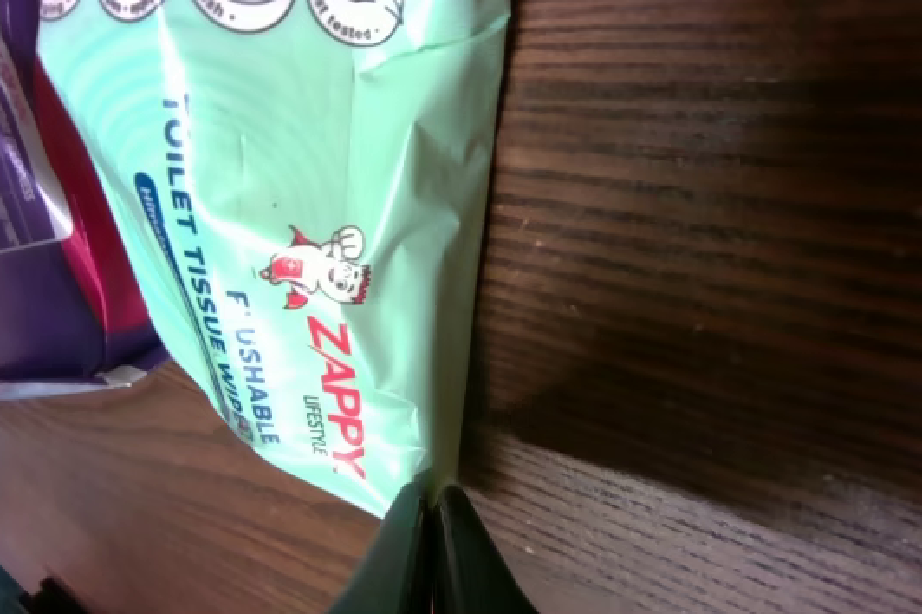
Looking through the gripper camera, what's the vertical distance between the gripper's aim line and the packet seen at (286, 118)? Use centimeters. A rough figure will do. 6 up
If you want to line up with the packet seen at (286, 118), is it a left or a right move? left
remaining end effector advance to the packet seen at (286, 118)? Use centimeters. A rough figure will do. 1
